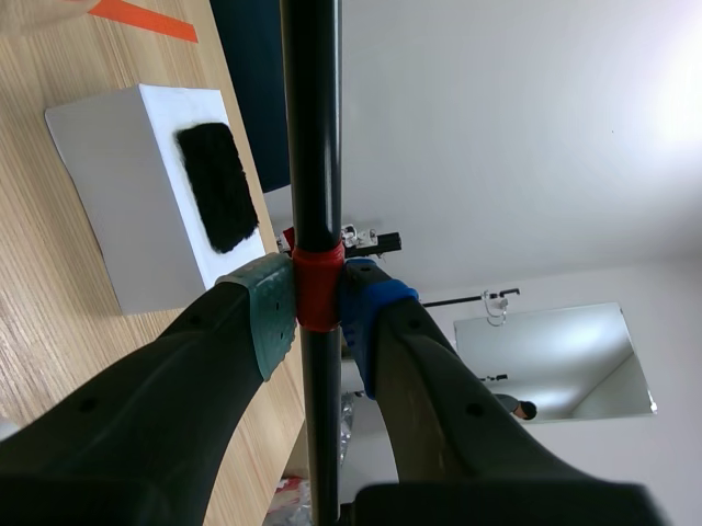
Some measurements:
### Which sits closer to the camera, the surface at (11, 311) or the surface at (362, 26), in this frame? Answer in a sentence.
The nearer to the camera, of the surface at (11, 311) and the surface at (362, 26), is the surface at (11, 311).

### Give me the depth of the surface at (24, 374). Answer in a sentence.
In this image, the depth of the surface at (24, 374) is roughly 0.25 m.

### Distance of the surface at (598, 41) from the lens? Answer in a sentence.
The distance from the camera to the surface at (598, 41) is 1.33 m.

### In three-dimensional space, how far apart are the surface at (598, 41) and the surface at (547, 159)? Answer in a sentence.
A string stretched from the surface at (598, 41) to the surface at (547, 159) would measure 0.51 m.

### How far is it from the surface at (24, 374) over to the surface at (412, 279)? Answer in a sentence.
The surface at (24, 374) and the surface at (412, 279) are 2.39 m apart.

